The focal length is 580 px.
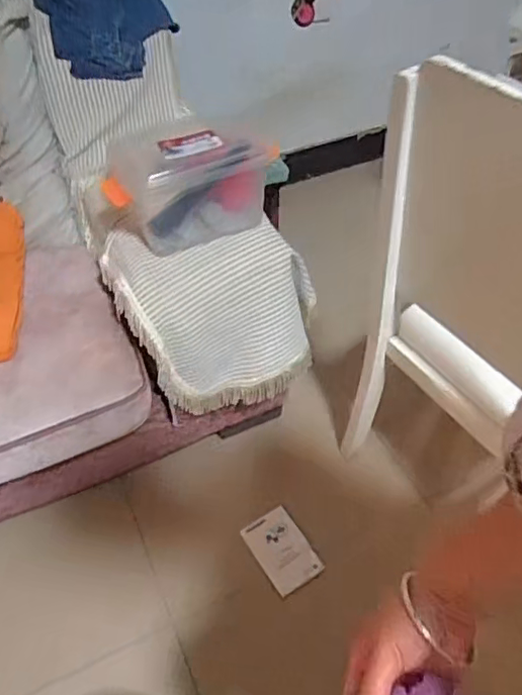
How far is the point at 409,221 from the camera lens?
91.6 centimetres

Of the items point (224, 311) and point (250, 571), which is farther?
point (250, 571)

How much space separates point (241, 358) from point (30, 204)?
59.0 centimetres

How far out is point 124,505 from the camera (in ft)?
4.323

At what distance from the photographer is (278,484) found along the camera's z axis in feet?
4.351

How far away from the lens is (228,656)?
119.0 centimetres

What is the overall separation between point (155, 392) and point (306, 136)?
114.8 centimetres

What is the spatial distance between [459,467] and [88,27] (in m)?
1.247

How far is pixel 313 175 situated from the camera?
2.077 m

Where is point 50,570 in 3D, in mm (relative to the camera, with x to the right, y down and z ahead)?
(-454, 480, 1249)

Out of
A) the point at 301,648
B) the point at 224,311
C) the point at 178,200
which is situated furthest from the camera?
the point at 301,648

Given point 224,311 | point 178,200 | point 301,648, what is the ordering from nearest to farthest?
point 178,200, point 224,311, point 301,648

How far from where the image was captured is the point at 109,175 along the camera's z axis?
98.1 cm

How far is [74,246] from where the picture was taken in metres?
1.336

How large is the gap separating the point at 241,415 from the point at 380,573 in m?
0.448

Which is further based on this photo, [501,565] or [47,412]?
[501,565]

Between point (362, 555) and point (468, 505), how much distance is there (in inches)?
9.95

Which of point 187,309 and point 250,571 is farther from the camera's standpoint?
point 250,571

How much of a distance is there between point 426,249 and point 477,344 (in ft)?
0.835

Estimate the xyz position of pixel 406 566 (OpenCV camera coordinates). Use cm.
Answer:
(30.6, 46.4, 125.8)

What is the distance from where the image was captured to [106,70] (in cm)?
129.6

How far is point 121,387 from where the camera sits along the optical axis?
1059 millimetres

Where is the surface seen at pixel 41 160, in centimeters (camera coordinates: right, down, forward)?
(-49.3, -42.2, 129.2)
